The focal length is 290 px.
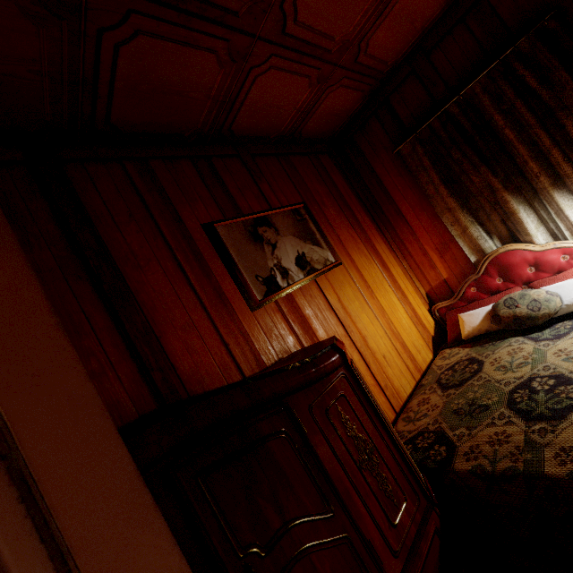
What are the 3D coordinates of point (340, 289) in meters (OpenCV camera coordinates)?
(0.44, 0.03, 2.33)

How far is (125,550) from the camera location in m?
0.55

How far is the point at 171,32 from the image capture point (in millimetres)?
1323

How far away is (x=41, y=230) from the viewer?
1.30 metres

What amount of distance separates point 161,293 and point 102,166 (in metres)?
0.80

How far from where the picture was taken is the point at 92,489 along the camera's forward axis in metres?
0.56

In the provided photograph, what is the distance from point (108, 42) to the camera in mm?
1226

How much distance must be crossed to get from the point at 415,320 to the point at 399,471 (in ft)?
5.84

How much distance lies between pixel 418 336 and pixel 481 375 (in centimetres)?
83

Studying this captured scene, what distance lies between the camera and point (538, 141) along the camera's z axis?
2.11 m

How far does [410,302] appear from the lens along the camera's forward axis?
2.87m

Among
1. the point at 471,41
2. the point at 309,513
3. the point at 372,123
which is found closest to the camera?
the point at 309,513

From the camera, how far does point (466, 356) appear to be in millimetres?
2246

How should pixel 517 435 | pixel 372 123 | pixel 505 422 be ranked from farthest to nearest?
pixel 372 123 → pixel 505 422 → pixel 517 435

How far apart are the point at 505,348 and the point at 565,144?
4.96ft

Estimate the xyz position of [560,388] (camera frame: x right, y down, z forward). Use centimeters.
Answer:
(136, 50, 142)

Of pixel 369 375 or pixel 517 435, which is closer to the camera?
pixel 517 435

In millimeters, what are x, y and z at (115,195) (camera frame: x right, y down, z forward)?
(-934, -498, 1569)

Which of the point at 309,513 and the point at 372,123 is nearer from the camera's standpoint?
the point at 309,513

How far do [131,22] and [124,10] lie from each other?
51 millimetres

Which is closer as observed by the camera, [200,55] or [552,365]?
[200,55]

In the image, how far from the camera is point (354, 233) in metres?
2.80

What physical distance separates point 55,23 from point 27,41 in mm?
125
